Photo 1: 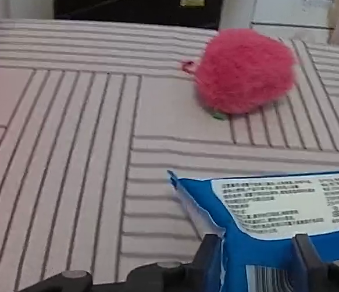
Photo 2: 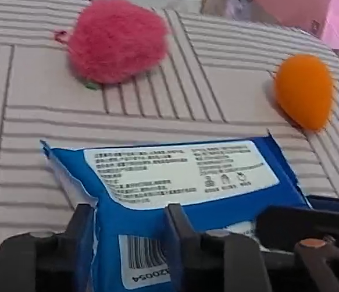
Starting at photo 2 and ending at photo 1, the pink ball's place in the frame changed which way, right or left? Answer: right
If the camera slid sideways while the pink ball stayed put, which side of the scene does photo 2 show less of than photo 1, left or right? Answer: left
